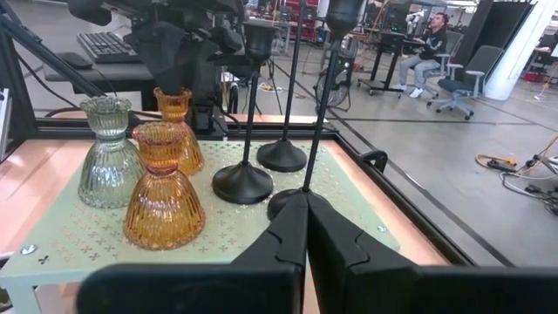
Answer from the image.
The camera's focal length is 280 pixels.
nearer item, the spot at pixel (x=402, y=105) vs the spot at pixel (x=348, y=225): the spot at pixel (x=348, y=225)
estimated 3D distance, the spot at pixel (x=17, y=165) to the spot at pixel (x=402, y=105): 192.0 inches
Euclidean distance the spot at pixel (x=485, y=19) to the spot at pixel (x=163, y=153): 239.5 inches
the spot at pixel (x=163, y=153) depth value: 8.4 inches
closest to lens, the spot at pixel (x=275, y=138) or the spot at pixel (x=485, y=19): the spot at pixel (x=275, y=138)
